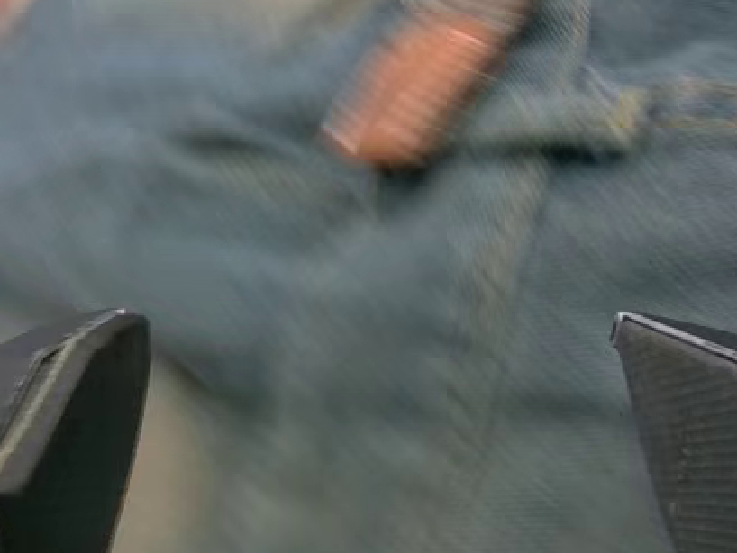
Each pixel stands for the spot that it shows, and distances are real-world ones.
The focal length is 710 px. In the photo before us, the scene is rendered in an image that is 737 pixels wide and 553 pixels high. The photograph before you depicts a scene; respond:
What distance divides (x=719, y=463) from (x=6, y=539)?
0.234ft

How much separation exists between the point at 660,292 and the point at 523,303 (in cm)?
2.5

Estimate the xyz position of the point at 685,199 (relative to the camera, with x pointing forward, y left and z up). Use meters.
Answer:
(0.137, -0.059, 0.014)

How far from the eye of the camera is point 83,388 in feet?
0.230

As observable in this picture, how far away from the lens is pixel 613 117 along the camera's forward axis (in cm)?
14.6

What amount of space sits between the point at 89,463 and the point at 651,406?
7.0 cm

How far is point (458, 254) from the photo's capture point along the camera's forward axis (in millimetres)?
150

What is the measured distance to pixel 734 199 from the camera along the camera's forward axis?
134 millimetres

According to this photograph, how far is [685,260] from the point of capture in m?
0.133

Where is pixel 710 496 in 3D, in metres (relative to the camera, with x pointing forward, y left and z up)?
(0.079, -0.038, -0.024)

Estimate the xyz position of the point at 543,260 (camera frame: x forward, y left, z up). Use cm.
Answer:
(14.3, -3.4, 0.3)

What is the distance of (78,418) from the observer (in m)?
0.068

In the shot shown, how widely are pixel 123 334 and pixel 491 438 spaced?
7.9 cm

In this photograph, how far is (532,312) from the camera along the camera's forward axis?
0.141 meters

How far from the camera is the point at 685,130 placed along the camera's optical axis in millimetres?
143

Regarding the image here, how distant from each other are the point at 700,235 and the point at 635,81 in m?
0.041

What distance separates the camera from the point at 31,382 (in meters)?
0.067
